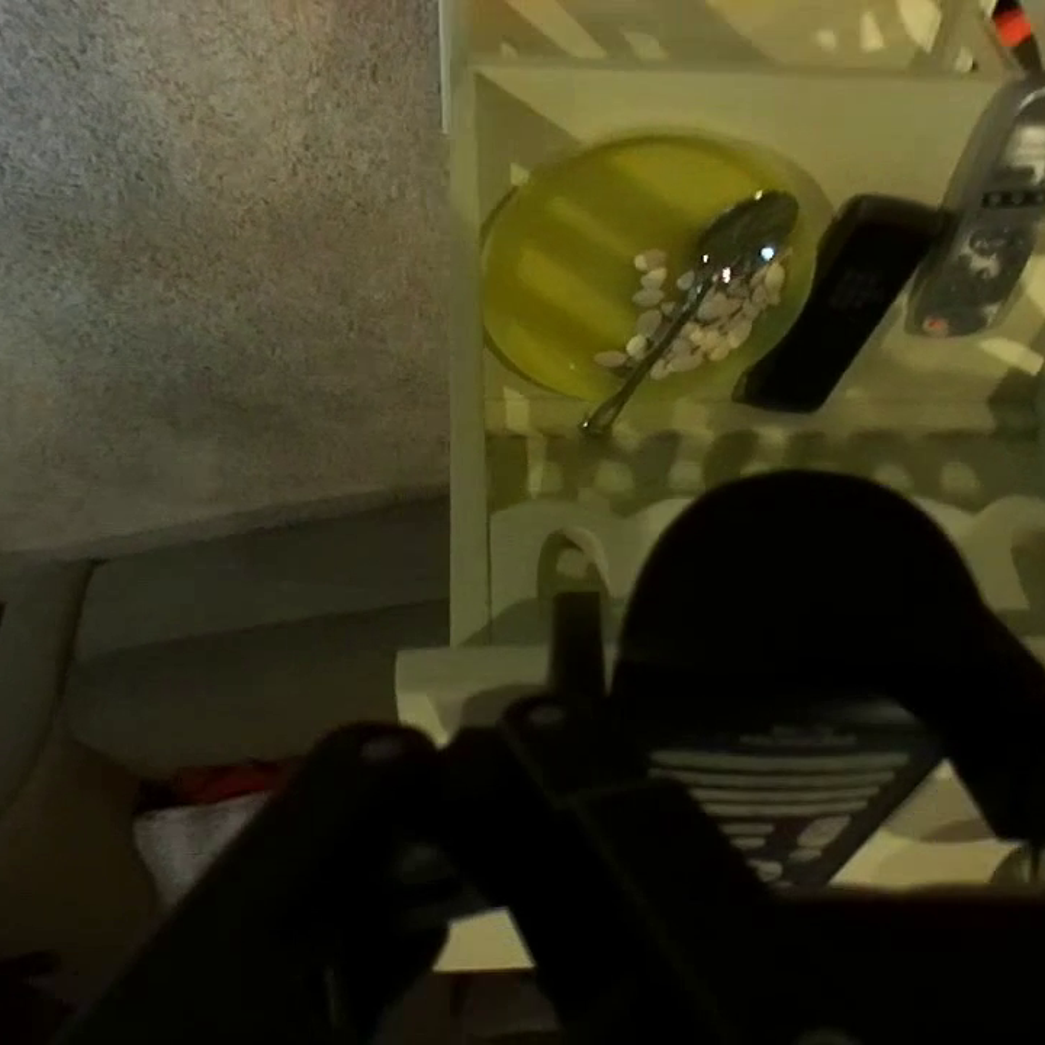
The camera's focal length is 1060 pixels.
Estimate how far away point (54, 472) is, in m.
1.914
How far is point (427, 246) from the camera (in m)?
1.580
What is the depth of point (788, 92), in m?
0.520
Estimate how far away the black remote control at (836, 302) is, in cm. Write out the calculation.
Actual size ≈ 14.8 cm
Edge pixels: (766, 408), (905, 200)
Size in pixels = √((905 - 766)² + (408 - 200)²) = 250 px
Distance from the camera = focal length · actual size / size in pixels = 1060 · 14.8 / 250 = 62.8 cm
